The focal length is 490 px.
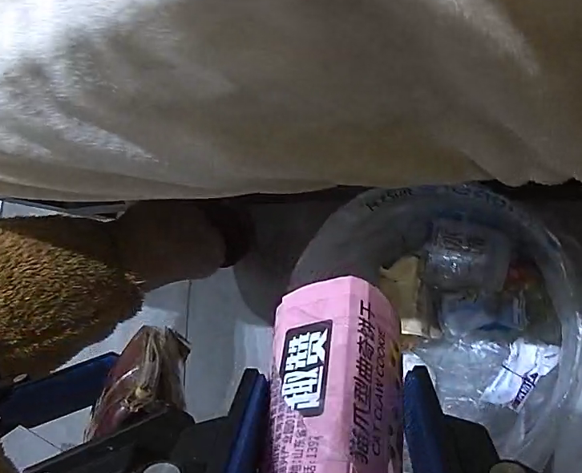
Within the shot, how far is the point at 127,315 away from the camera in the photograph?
1.472 ft

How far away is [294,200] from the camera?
0.595 metres

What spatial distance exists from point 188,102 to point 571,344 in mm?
294

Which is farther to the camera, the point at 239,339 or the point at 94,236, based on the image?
the point at 239,339

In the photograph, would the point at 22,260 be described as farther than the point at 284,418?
Yes

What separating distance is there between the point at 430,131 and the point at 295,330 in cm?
7.0

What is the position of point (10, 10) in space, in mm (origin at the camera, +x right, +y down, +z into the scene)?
(-88, -71, 124)

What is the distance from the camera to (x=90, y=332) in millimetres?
393

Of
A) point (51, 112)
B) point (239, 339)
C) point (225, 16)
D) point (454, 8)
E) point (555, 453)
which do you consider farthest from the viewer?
point (239, 339)

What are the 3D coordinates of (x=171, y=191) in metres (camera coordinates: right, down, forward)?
(-0.061, -0.023, 0.244)

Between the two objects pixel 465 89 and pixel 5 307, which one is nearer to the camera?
pixel 465 89

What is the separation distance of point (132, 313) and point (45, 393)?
0.289 m

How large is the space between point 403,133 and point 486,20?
0.207ft

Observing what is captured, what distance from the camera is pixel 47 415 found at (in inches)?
6.84

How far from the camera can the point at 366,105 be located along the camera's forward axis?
127mm

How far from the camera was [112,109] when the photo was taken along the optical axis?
5.90 inches

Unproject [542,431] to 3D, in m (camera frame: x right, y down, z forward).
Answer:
(0.179, 0.139, 0.301)

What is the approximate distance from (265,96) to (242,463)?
0.093 m

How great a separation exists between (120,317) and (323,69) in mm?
380

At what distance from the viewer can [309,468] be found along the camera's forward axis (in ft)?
0.296

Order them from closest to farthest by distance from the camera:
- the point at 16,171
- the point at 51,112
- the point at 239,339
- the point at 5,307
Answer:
the point at 51,112 < the point at 16,171 < the point at 5,307 < the point at 239,339

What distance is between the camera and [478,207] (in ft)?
1.268

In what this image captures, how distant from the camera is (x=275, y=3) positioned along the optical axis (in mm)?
92
